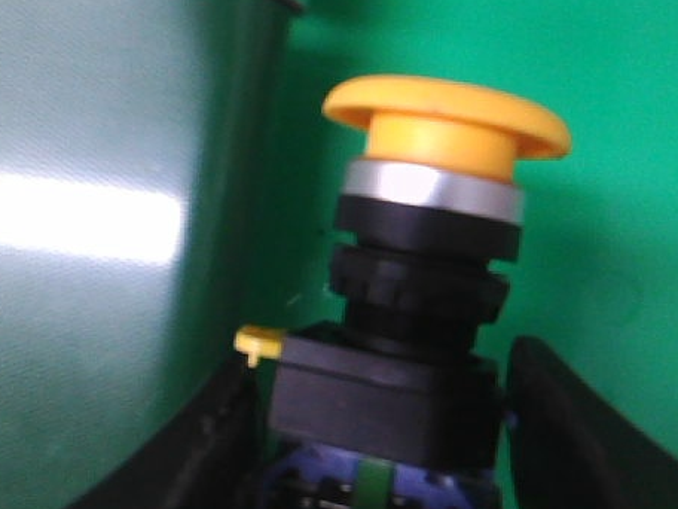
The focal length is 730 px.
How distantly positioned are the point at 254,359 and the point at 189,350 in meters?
0.043

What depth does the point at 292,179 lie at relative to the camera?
0.216 metres

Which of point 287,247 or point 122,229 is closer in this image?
point 122,229

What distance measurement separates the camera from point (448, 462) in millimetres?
95

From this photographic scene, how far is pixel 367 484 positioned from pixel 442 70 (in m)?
0.150

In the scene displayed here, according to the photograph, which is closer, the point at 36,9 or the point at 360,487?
the point at 360,487

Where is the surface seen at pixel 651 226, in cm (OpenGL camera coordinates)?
(9.5, 0.8, -21.8)

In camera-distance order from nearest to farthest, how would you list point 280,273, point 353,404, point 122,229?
point 353,404
point 122,229
point 280,273

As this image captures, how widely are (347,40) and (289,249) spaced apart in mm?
65

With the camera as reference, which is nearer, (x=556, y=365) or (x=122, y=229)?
(x=556, y=365)

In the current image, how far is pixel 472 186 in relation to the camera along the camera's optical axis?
10.0cm

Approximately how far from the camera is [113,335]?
147 millimetres

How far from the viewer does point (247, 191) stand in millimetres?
154

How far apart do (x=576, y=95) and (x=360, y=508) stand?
0.529 ft

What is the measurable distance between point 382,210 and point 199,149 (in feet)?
0.196

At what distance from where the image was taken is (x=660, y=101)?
0.718 ft

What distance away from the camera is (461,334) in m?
0.104

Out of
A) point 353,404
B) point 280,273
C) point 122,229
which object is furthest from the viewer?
point 280,273

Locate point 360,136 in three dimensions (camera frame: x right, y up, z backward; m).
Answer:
(0.006, 0.035, -0.215)

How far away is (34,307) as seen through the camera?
147mm

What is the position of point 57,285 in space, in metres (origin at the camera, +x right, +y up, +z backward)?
(-0.055, -0.006, -0.147)

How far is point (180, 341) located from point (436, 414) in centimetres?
6.9

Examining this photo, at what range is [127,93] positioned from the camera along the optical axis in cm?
14.8
